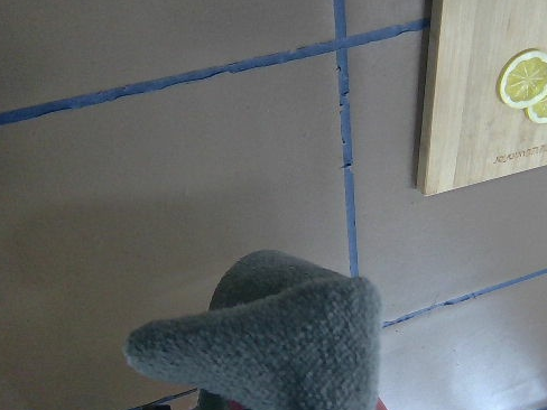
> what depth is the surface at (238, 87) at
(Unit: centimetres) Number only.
45.0
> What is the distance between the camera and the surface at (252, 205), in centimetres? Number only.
52.3
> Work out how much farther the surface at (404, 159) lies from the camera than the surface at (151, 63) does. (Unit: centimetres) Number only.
12.6
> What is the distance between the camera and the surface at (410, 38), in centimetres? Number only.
46.9
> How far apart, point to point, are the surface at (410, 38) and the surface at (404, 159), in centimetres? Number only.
12.8
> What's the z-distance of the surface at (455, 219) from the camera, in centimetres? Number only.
61.8
